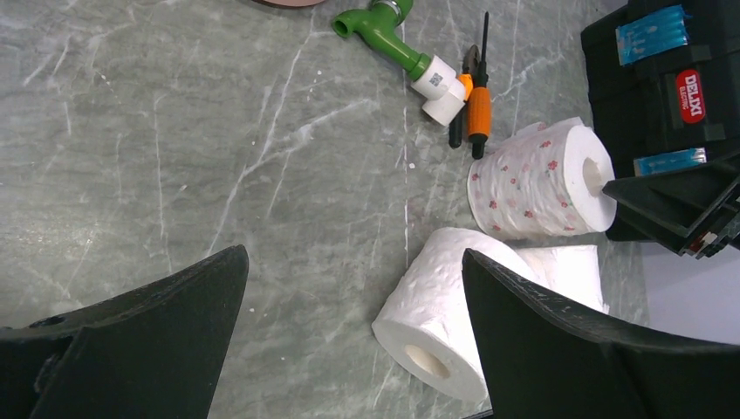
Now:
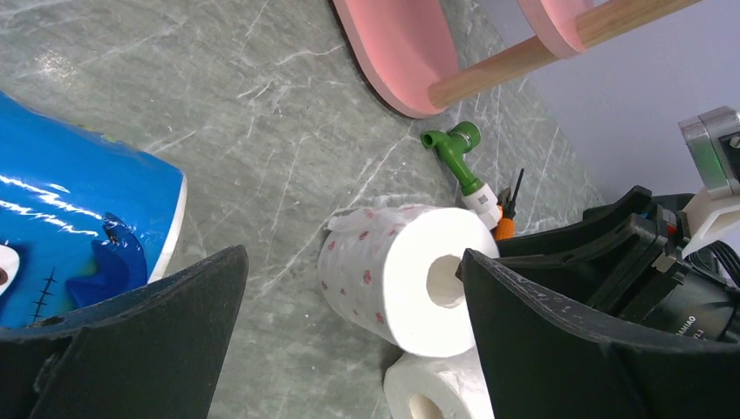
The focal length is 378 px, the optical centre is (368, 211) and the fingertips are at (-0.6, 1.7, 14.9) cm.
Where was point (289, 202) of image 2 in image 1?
[172, 192]
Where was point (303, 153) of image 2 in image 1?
[165, 120]
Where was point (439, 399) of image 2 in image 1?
[430, 348]
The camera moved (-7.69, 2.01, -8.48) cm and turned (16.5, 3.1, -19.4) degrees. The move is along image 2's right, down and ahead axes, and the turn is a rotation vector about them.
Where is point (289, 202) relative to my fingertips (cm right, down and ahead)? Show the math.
Match in image 1: (172, 192)
Lens distortion: small
With the camera's turn undone = (172, 192) rotated by (-16.5, -3.1, 19.4) degrees = (145, 231)
Parallax in x = 145 - 289 = -144 px
Pixels from centre = 145 - 368 = -223 px
Depth = (focal length * move right - pixels from centre * move ahead) / parallax = (378 * (-7.69) - (-223) * (-8.48)) / (-144) = (-2906.82 - 1891.04) / (-144) = -4797.86 / (-144) = 33.3 cm
Right of the camera = (x - centre x) * depth / focal length = (289 - 368) * 33.3 / 378 = -7.0 cm
Down from the camera = (y - centre y) * depth / focal length = (202 - 211) * 33.3 / 378 = -0.8 cm
Offset = (right, down, depth) - fingertips = (-7.0, -0.8, 33.3) - (-0.6, 1.7, 14.9) = (-6.4, -2.5, 18.4) cm
Would the fingertips close on that exact spot? no
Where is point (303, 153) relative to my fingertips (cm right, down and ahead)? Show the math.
Match in image 1: (165, 120)
Lens distortion: small
With the camera's turn undone = (165, 120) rotated by (-16.5, -3.1, 19.4) degrees = (173, 164)
Parallax in x = 173 - 303 = -130 px
Pixels from centre = 173 - 368 = -195 px
Depth = (focal length * move right - pixels from centre * move ahead) / parallax = (378 * (-7.69) - (-195) * (-8.48)) / (-130) = (-2906.82 - 1653.6) / (-130) = -4560.42 / (-130) = 35.1 cm
Right of the camera = (x - centre x) * depth / focal length = (303 - 368) * 35.1 / 378 = -6.0 cm
Down from the camera = (y - centre y) * depth / focal length = (153 - 211) * 35.1 / 378 = -5.4 cm
Offset = (right, down, depth) - fingertips = (-6.0, -5.4, 35.1) - (-0.6, 1.7, 14.9) = (-5.4, -7.1, 20.2) cm
Would the fingertips close on that exact spot? no
